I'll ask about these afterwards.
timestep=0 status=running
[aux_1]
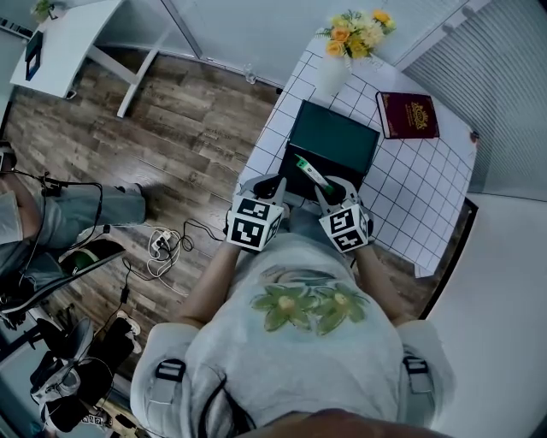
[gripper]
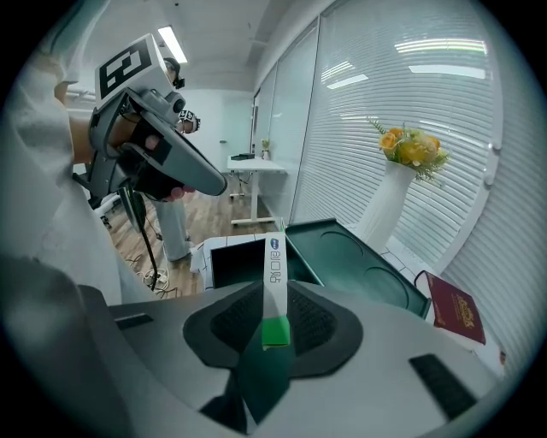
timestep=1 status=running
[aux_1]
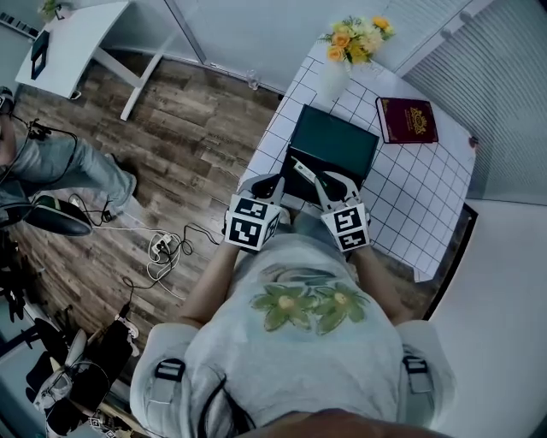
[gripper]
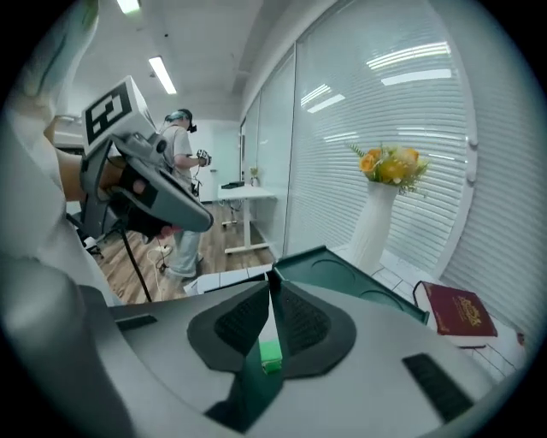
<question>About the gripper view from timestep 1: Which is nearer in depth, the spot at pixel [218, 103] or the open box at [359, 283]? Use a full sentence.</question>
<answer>Of the spot at pixel [218, 103] and the open box at [359, 283], the lower depth value goes to the open box at [359, 283].</answer>
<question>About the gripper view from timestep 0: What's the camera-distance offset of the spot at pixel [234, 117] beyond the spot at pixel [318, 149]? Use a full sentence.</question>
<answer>How much farther the spot at pixel [234, 117] is than the spot at pixel [318, 149] from the camera: 214.5 centimetres.</answer>
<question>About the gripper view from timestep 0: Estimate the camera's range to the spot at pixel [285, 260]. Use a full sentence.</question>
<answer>Relative to the camera, the spot at pixel [285, 260] sits at a depth of 11.8 centimetres.</answer>
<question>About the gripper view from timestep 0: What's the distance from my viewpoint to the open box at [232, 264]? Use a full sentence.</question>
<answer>Seen from the camera, the open box at [232, 264] lies at a depth of 21.1 centimetres.</answer>
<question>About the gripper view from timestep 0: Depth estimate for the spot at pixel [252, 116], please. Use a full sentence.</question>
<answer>The distance between the lens and the spot at pixel [252, 116] is 305.8 centimetres.</answer>
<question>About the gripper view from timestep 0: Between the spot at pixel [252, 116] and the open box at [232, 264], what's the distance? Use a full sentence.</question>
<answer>The 3D distance between the spot at pixel [252, 116] and the open box at [232, 264] comes to 413.8 centimetres.</answer>
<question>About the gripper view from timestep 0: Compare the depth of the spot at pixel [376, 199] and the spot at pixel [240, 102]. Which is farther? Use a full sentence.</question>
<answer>Comparing the spot at pixel [376, 199] with the spot at pixel [240, 102], the object at greater depth is the spot at pixel [240, 102].</answer>
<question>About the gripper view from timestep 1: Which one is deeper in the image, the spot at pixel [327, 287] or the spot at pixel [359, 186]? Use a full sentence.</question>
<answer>Out of the spot at pixel [359, 186] and the spot at pixel [327, 287], the one further from the camera is the spot at pixel [359, 186].</answer>
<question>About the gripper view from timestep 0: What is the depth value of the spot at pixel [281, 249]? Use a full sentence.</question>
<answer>From where the picture was taken, the spot at pixel [281, 249] is about 12.4 centimetres away.</answer>
